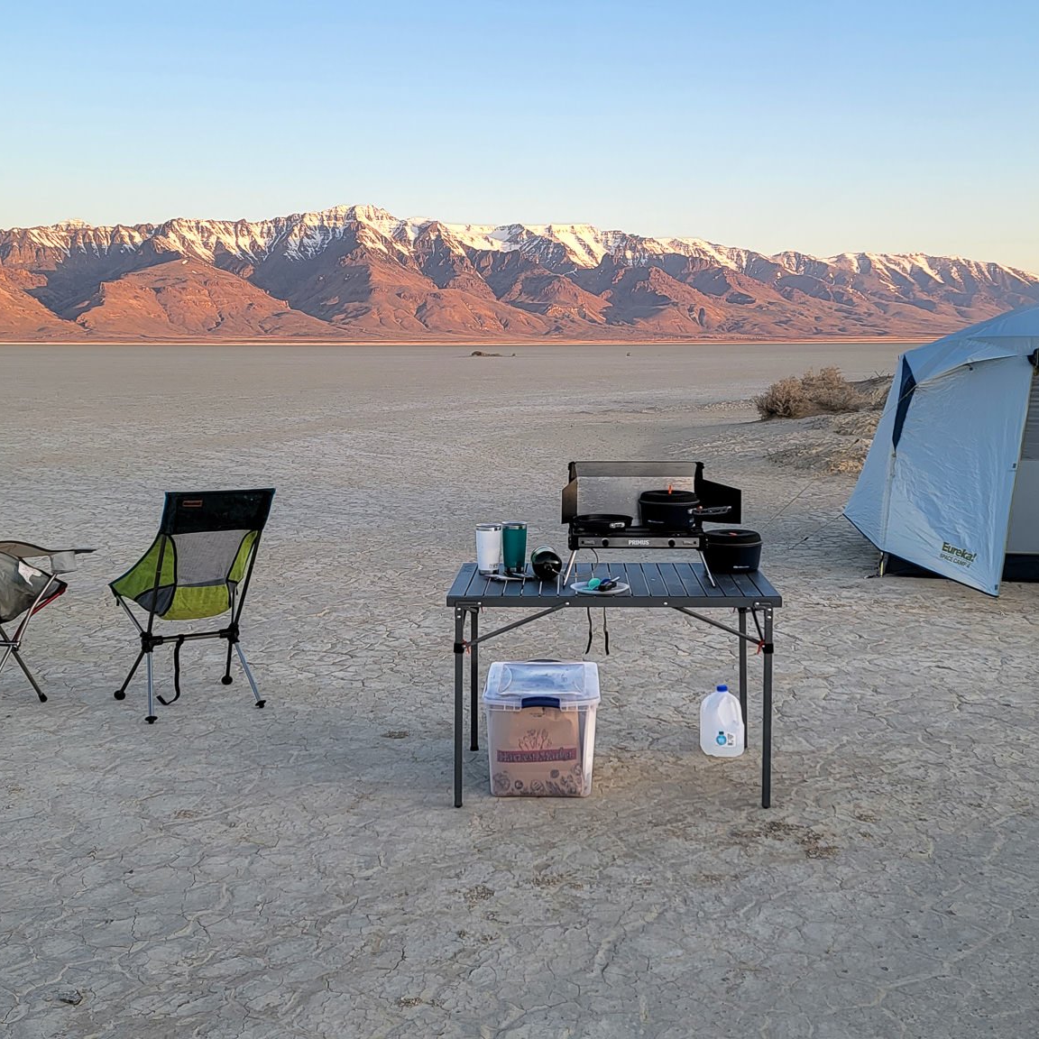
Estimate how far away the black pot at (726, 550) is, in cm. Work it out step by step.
Opposite edges: (699, 550), (761, 550)
Real size ≈ 24.7 cm
Size in pixels = 761 - 699 = 62 px
Focal length ≈ 1230 px
Distance = focal length · real size / size in pixels = 1230 · 24.7 / 62 = 490.0 cm
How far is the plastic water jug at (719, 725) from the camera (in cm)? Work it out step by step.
Opposite edges: (722, 684), (722, 757)
Real size ≈ 31.0 cm
Size in pixels = 757 - 684 = 73 px
Distance = focal length · real size / size in pixels = 1230 · 31.0 / 73 = 522.3 cm
